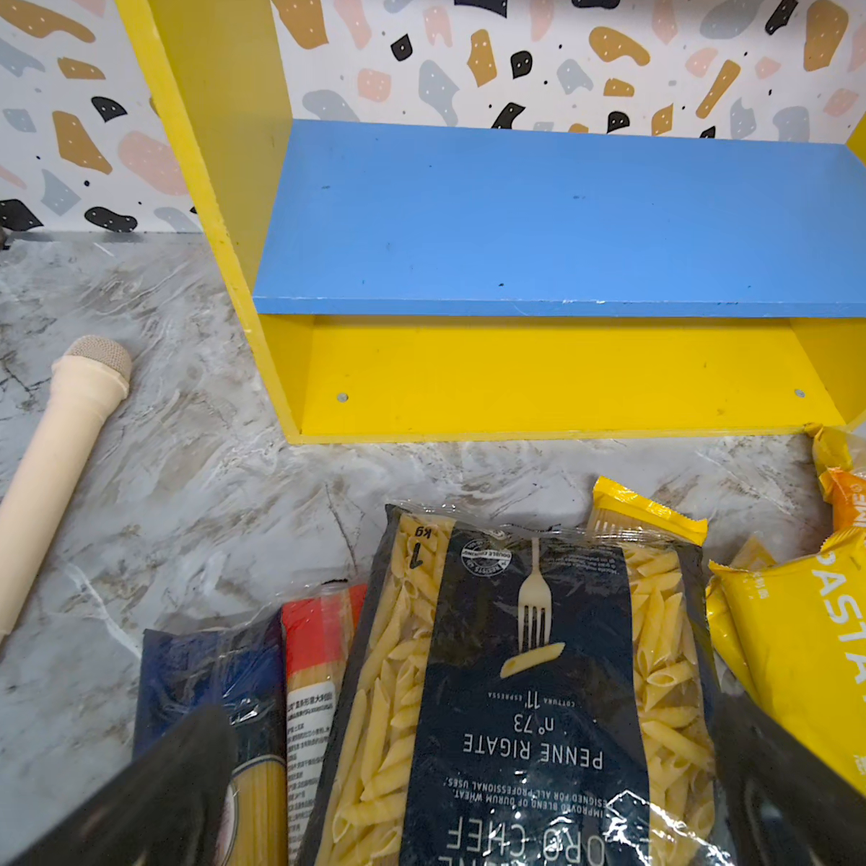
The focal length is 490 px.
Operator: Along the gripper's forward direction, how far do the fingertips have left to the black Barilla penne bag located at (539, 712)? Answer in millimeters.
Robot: Around 99 millimeters to go.
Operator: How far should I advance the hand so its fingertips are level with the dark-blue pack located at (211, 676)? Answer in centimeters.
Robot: Something like 14.2 centimeters.
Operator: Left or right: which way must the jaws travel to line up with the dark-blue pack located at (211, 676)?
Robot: It's left for the dark-blue pack located at (211, 676).
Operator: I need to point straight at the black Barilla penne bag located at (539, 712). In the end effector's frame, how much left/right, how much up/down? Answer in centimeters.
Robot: You'd move 3.4 centimeters to the right and 12.4 centimeters down.
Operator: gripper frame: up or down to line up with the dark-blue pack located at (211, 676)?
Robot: In the gripper's own frame, pointing straight at the dark-blue pack located at (211, 676) requires the gripper to move down.
